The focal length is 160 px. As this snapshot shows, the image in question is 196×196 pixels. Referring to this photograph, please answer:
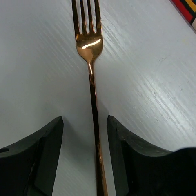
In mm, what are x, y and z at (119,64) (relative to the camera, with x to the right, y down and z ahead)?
(19, -29, 140)

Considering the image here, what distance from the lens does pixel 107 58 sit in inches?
5.50

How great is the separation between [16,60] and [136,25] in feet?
0.356

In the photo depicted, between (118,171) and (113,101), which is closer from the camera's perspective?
(118,171)

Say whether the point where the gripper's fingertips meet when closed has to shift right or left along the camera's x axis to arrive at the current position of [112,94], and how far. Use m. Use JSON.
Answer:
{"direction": "right", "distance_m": 0.025}

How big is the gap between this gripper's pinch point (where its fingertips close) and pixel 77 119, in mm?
7

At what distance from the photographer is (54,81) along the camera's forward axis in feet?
0.473

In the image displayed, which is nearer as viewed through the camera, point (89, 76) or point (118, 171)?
point (118, 171)

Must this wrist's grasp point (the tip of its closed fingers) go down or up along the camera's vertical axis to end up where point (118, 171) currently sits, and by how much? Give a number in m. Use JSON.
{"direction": "down", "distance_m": 0.023}

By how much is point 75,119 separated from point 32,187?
3.21 inches

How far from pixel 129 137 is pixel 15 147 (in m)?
0.062

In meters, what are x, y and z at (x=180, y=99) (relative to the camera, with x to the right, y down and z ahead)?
(0.072, 0.001, 0.144)

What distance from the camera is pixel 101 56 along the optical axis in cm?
13.9

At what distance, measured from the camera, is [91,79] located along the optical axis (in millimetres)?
143

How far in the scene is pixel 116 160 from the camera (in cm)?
10.4

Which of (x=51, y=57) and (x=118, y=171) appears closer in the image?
(x=118, y=171)

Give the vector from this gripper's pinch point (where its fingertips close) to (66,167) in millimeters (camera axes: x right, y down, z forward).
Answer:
(-19, 49, 11)

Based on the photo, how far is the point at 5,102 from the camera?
5.87 inches

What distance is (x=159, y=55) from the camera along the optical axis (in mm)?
138

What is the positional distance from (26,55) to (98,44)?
6.4 centimetres

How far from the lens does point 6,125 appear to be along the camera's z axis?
6.03 inches

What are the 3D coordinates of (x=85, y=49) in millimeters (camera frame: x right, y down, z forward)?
(-11, -41, 137)

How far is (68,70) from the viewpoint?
0.466 feet

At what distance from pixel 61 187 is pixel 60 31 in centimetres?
15.2

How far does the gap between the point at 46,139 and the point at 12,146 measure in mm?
18
